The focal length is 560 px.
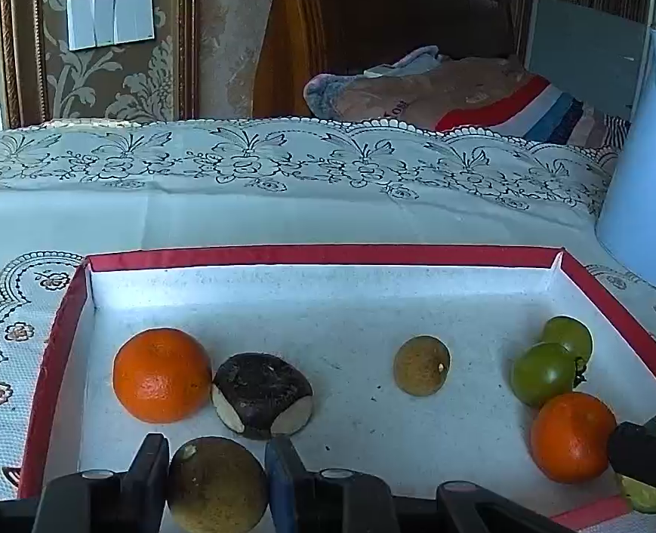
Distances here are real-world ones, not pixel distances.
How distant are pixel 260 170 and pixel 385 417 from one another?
310mm

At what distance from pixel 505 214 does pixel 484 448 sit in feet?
0.98

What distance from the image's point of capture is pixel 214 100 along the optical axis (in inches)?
46.42

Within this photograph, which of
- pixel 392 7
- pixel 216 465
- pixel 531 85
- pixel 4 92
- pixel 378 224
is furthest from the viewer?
pixel 531 85

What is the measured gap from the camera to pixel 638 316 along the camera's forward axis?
1.259ft

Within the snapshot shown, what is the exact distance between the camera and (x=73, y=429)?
216 millimetres

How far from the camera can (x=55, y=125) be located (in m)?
0.58

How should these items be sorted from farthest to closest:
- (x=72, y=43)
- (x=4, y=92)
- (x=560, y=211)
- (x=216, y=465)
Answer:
1. (x=72, y=43)
2. (x=4, y=92)
3. (x=560, y=211)
4. (x=216, y=465)

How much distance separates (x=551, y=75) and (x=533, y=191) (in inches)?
129.54

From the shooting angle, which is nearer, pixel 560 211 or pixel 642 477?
pixel 642 477

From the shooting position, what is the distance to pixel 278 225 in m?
0.41

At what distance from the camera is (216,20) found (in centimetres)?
110.1

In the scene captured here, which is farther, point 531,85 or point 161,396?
point 531,85

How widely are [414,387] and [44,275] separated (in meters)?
0.23

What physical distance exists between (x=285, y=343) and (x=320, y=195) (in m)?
0.21

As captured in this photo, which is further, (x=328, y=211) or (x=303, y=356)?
(x=328, y=211)

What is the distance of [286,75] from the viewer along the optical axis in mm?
1214

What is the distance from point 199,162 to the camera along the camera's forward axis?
1.702 ft

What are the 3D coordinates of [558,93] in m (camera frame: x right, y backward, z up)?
(0.885, -1.933, 0.646)

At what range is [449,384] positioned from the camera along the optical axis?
287 millimetres

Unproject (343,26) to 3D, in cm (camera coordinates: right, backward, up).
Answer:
(5.5, -127.0, 57.2)

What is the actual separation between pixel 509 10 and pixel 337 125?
7.735ft

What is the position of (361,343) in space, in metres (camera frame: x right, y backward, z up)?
(0.018, -0.305, -0.041)
